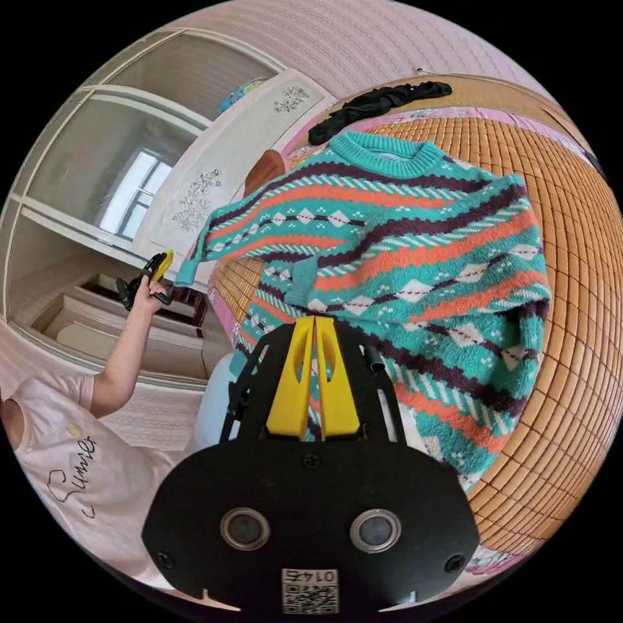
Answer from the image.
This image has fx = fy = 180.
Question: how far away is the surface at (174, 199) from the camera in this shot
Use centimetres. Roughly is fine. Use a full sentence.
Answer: The surface at (174, 199) lies at roughly 71 centimeters from the camera.

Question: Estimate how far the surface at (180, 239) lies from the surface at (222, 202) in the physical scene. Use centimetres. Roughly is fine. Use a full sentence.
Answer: Measured in 3D, the distance from the surface at (222, 202) to the surface at (180, 239) is 33 centimeters.

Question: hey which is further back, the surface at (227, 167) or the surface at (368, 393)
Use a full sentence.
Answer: Out of the surface at (227, 167) and the surface at (368, 393), the one further from the camera is the surface at (227, 167).

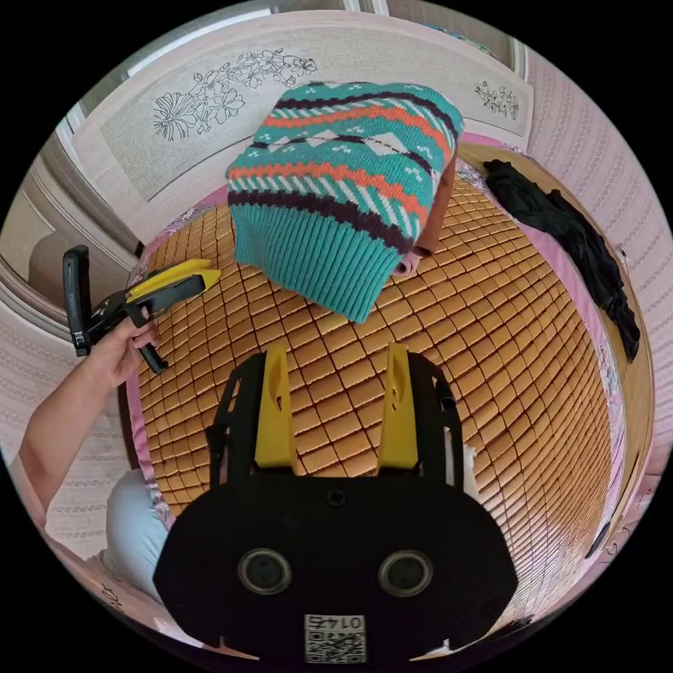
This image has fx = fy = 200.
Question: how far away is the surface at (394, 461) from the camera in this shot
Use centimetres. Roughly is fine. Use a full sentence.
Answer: The surface at (394, 461) lies at roughly 6 centimeters from the camera.

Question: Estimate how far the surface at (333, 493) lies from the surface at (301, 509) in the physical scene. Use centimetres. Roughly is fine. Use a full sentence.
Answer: Measured in 3D, the distance from the surface at (301, 509) to the surface at (333, 493) is 1 centimeter.

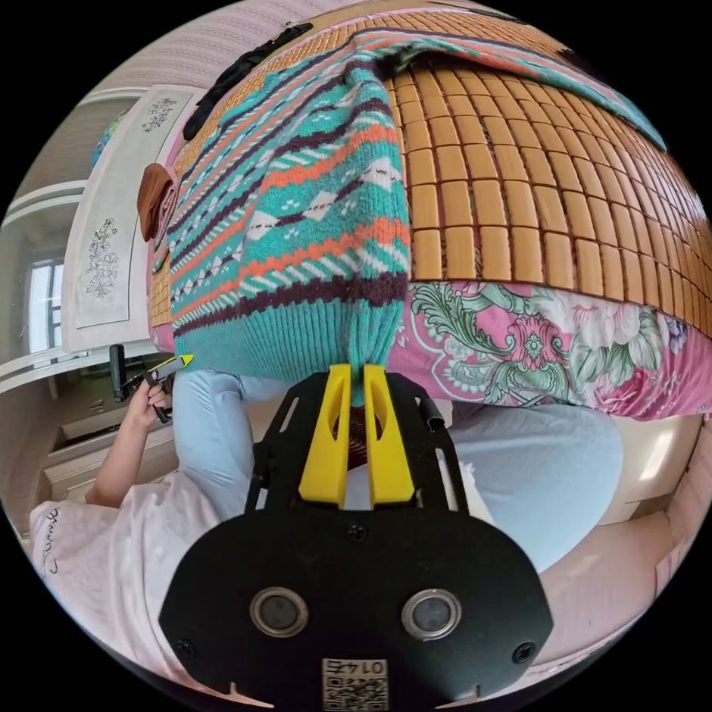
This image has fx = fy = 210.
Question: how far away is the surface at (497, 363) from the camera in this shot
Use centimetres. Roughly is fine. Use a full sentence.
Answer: The surface at (497, 363) lies at roughly 15 centimeters from the camera.

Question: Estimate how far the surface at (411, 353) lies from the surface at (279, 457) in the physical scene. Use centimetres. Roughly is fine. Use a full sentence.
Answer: Measured in 3D, the distance from the surface at (279, 457) to the surface at (411, 353) is 14 centimeters.

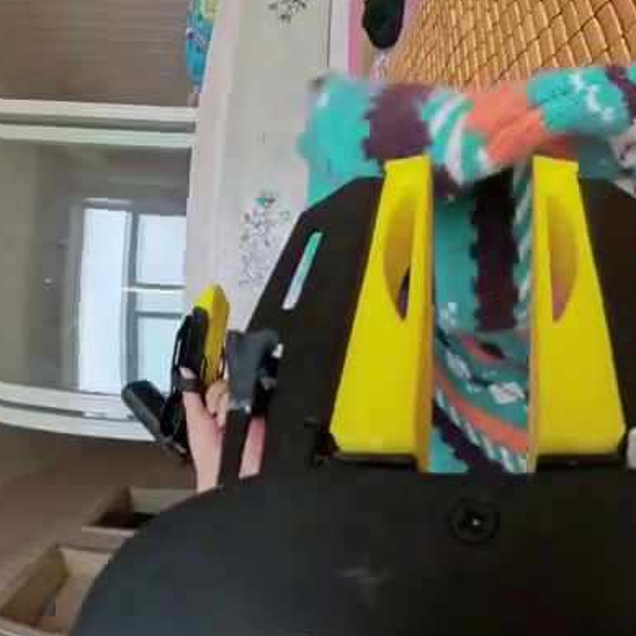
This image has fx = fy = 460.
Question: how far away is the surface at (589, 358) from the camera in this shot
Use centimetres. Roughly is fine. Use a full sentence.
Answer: The surface at (589, 358) lies at roughly 7 centimeters from the camera.

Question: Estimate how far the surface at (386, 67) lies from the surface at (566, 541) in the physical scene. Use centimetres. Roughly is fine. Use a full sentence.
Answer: Measured in 3D, the distance from the surface at (566, 541) to the surface at (386, 67) is 118 centimeters.

